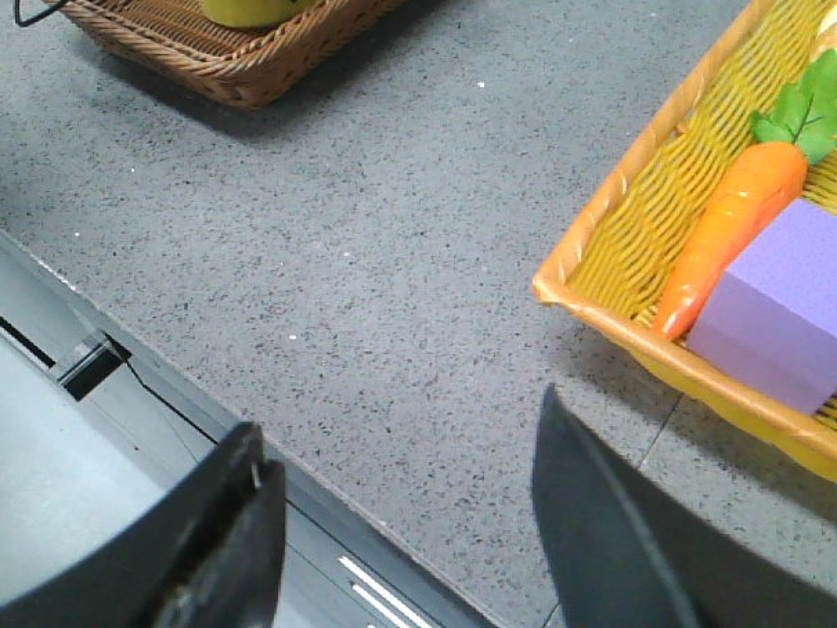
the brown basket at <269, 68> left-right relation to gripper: left
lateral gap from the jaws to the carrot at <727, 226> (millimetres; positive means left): -164
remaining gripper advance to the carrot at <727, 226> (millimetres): 234
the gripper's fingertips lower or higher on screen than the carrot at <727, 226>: lower
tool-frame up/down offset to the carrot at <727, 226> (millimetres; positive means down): 24
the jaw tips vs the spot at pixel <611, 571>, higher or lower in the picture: higher
